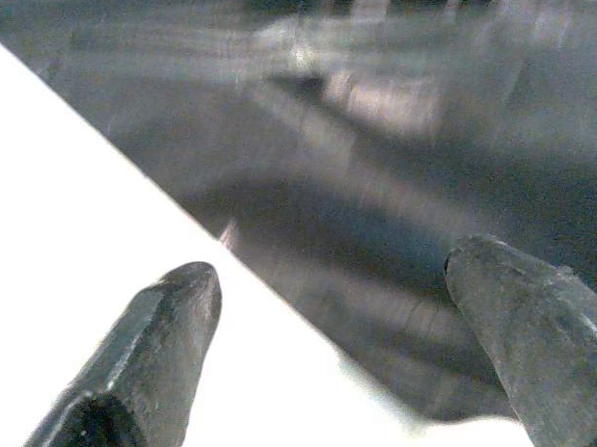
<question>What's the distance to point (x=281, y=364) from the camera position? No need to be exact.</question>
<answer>151 mm, roughly.</answer>
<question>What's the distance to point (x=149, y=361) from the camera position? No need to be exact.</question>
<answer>64 mm, roughly.</answer>
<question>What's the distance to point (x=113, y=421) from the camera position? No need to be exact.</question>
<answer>57 mm, roughly.</answer>
